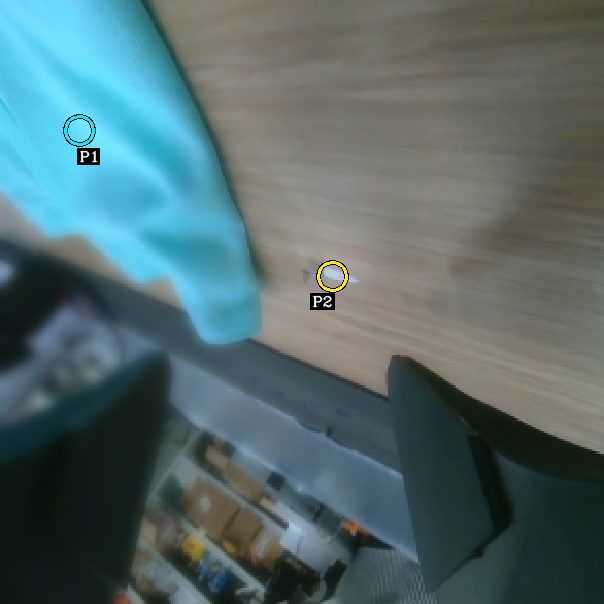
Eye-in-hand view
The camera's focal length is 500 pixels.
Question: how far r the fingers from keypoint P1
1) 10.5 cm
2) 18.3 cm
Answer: 1

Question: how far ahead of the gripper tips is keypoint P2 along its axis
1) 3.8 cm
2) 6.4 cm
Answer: 1

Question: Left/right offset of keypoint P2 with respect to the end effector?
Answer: 1.9 cm right

